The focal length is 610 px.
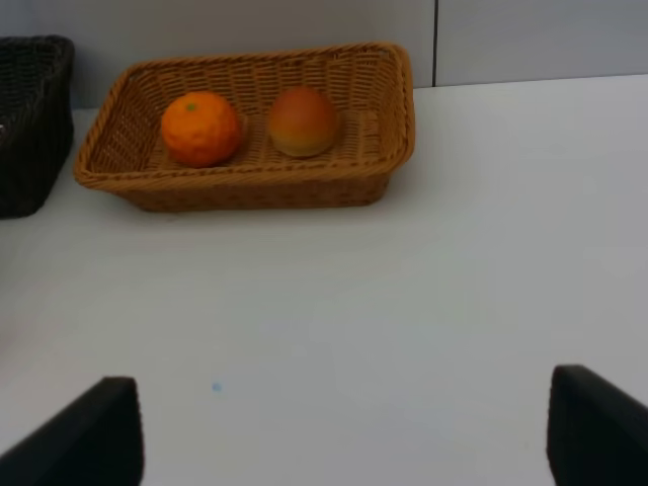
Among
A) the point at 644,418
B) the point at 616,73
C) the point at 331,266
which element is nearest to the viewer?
the point at 644,418

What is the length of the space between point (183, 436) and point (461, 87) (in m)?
0.46

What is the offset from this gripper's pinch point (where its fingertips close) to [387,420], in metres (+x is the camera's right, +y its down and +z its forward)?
(0.039, 0.085, 0.289)

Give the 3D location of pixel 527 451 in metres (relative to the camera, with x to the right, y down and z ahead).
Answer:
(0.129, 0.128, 0.386)

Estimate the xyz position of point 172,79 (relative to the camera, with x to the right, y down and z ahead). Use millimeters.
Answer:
(-154, -173, 632)

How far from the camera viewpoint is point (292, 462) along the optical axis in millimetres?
396

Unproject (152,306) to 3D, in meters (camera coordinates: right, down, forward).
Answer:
(-0.137, 0.048, 0.497)

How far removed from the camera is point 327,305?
48.0 centimetres

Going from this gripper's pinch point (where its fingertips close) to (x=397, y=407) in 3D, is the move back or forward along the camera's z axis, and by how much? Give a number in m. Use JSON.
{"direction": "forward", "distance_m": 0.295}

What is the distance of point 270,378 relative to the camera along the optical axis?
44.0 centimetres

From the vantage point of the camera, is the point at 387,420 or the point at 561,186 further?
the point at 561,186

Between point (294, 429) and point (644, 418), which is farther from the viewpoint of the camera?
point (294, 429)

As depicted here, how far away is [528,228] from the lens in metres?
0.52

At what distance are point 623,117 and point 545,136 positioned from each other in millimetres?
81

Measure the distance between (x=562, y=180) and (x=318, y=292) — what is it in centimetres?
24.6

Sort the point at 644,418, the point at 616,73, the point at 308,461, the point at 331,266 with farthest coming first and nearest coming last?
the point at 616,73
the point at 331,266
the point at 308,461
the point at 644,418

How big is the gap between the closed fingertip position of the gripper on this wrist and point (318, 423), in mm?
306

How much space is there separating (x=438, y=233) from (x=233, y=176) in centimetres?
18.0

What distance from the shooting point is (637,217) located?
51.1cm

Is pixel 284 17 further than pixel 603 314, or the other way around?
pixel 284 17

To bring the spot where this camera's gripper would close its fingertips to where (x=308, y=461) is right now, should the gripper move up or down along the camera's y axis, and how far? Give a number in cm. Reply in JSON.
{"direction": "down", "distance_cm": 10.7}

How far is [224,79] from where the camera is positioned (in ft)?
2.06

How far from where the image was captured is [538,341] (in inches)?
17.29

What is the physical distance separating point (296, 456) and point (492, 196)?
0.29m

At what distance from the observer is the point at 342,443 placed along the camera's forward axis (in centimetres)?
40.1

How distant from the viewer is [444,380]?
42.6 centimetres

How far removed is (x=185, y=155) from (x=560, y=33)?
0.39 metres
